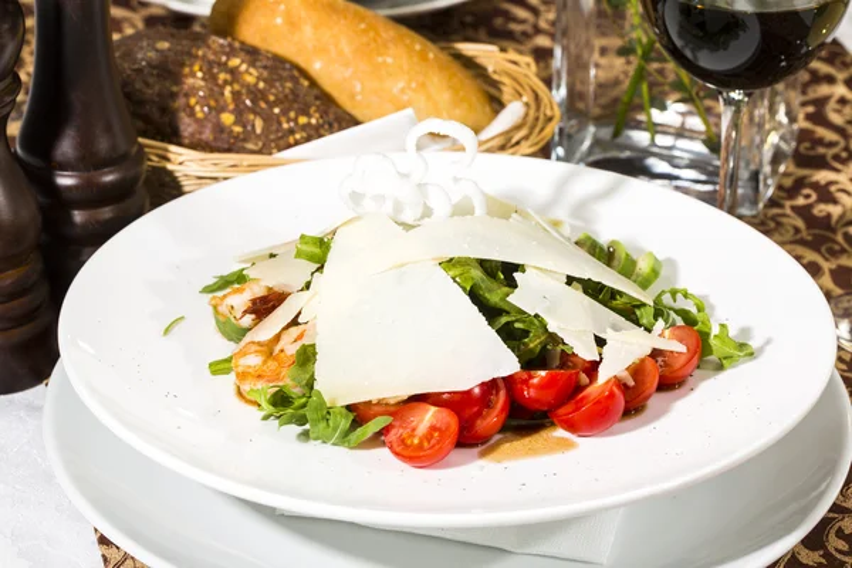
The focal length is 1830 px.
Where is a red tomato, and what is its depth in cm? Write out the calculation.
Position in the image: (591, 409)
Edge pixels: (557, 425), (624, 394)
Size in the image = √((624 − 557)² + (425 − 394)²) = 74 px
Real size ≈ 2.6 cm
Distance from the camera = focal length × real size / size in the image = 1830 × 2.6 / 74 = 64.3 cm
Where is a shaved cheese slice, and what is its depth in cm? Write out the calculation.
Position in the image: (501, 250)
Edge pixels: (377, 253), (652, 298)
Size in the image = √((652 − 377)² + (298 − 253)²) = 279 px
Real size ≈ 10.3 cm
Distance from the camera = focal length × real size / size in the image = 1830 × 10.3 / 279 = 67.6 cm
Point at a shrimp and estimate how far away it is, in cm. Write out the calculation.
Position in the image: (270, 358)
Edge pixels: (236, 384), (314, 327)
Size in the image = √((314 − 236)² + (384 − 327)²) = 97 px
Real size ≈ 3.5 cm
Distance from the camera = focal length × real size / size in the image = 1830 × 3.5 / 97 = 66.0 cm
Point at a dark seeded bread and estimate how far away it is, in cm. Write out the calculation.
Position in the image: (220, 94)
Edge pixels: (118, 66), (357, 122)
Size in the image = √((357 − 118)² + (122 − 66)²) = 245 px
Real size ≈ 12.5 cm
Distance from the camera = focal length × real size / size in the image = 1830 × 12.5 / 245 = 93.4 cm
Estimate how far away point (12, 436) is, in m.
0.731
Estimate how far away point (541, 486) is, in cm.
61.2
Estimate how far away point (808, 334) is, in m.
0.685
